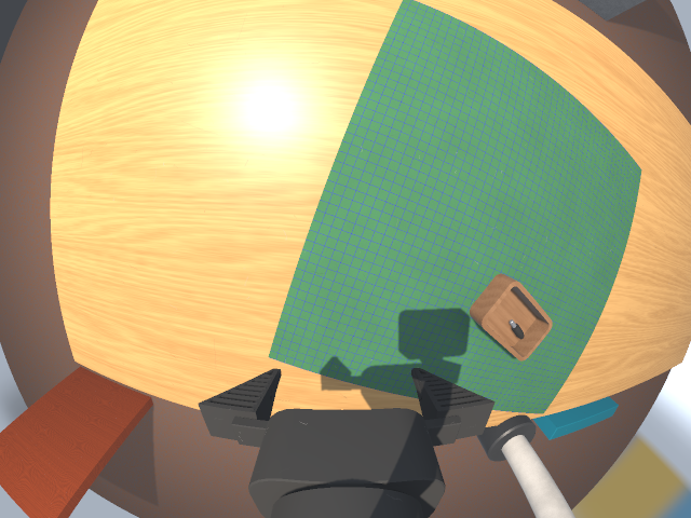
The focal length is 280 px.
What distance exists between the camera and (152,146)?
0.768 feet

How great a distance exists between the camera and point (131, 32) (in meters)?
0.20

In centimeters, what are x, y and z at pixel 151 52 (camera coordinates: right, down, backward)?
(-23.4, -24.9, -20.7)

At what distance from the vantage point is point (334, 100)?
0.762ft

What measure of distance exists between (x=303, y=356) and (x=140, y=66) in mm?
401

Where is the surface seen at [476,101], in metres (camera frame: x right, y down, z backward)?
(0.134, -0.161, -0.229)

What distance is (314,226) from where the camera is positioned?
254mm

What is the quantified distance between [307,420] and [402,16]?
34.7 cm

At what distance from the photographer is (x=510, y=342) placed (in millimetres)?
282

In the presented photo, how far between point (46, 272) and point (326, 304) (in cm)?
239.3

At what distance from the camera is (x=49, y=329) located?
128.6cm

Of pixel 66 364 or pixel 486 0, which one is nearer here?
pixel 486 0

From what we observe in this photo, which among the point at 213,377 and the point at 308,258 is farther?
the point at 213,377

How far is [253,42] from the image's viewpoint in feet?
0.70

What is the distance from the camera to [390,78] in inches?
8.86

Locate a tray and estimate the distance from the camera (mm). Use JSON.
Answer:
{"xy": [511, 312], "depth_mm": 274}

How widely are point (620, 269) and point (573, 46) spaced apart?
337 mm

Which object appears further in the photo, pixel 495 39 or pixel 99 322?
pixel 99 322
